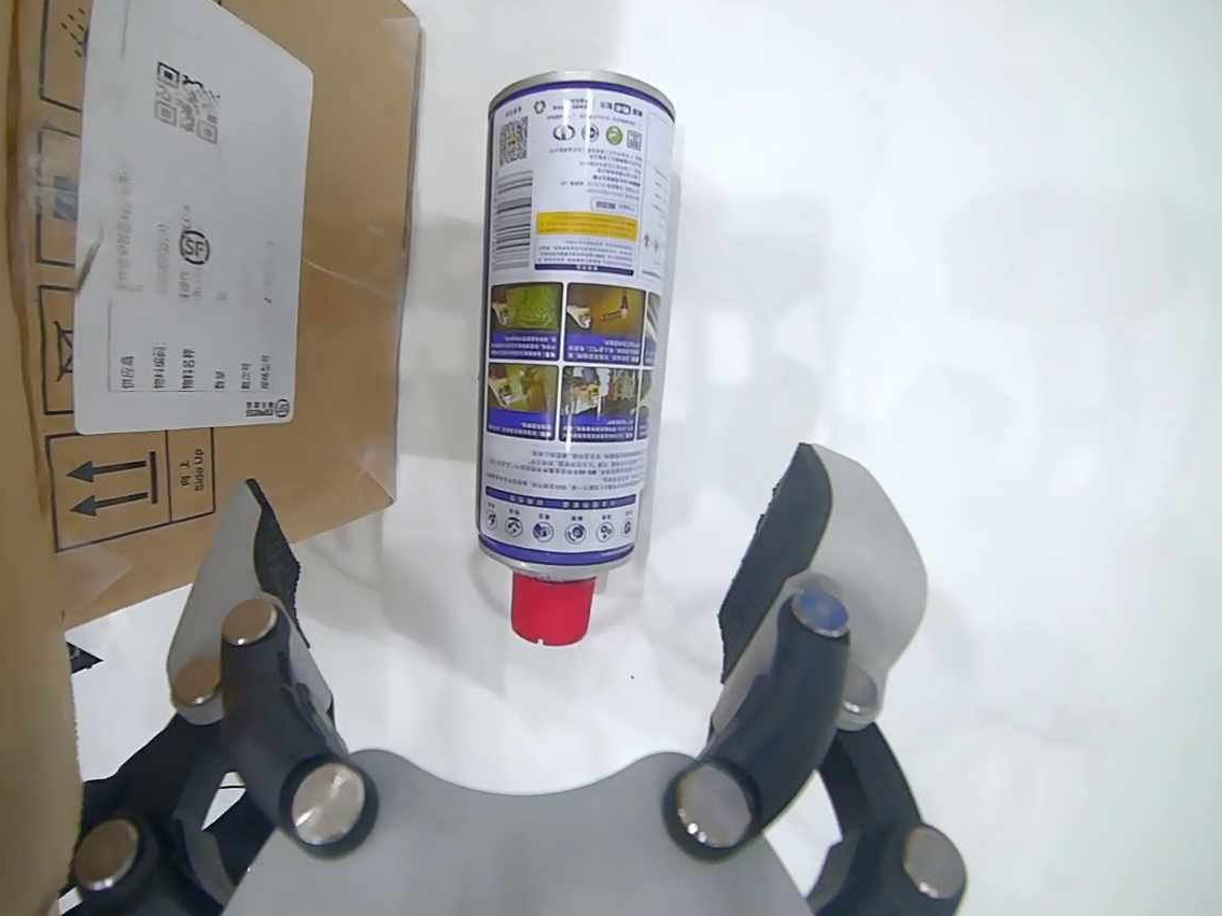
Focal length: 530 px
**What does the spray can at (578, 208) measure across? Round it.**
about 0.06m

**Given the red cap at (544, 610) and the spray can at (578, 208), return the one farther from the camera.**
the red cap

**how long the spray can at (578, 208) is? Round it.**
about 0.20m

